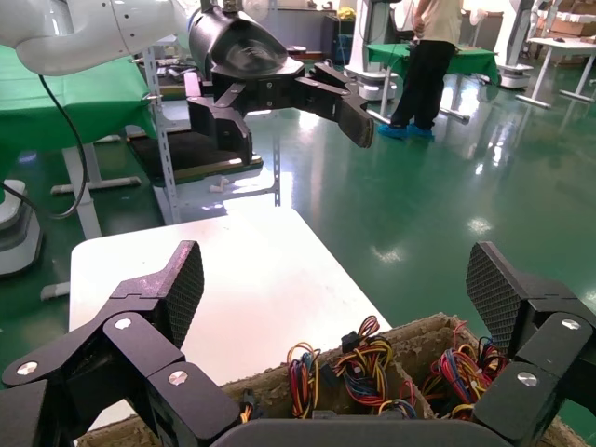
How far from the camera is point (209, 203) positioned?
2042 mm

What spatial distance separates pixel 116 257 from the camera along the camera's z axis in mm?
876

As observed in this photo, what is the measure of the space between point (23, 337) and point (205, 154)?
1073mm

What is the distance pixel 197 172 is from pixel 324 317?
130.4cm

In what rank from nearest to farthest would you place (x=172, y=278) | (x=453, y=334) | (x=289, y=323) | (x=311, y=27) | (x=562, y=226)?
(x=172, y=278), (x=453, y=334), (x=289, y=323), (x=562, y=226), (x=311, y=27)

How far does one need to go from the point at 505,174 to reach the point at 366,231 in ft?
4.230

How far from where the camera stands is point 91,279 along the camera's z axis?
2.683 feet

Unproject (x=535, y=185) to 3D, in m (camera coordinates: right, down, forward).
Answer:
(1.612, -0.256, 2.710)

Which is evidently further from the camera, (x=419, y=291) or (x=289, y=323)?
(x=419, y=291)

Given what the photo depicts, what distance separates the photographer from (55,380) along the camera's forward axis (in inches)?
3.35

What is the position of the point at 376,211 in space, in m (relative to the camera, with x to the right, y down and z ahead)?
(0.476, -0.070, 2.446)

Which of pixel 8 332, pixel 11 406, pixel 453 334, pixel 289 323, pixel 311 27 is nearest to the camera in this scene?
pixel 11 406

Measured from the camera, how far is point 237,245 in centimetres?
88.9

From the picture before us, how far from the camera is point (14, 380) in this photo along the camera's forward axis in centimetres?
8.1

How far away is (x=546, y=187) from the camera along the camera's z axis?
2694mm

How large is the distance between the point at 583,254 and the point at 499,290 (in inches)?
97.06

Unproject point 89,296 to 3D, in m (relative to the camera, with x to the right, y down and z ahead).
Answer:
(-0.396, 0.139, 0.778)

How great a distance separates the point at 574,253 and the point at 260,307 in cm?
205.8

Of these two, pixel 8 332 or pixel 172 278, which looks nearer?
pixel 172 278

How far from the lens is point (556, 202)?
2529 millimetres

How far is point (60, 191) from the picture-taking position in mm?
2537

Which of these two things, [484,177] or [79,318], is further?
[484,177]

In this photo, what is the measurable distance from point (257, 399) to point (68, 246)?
2080 millimetres
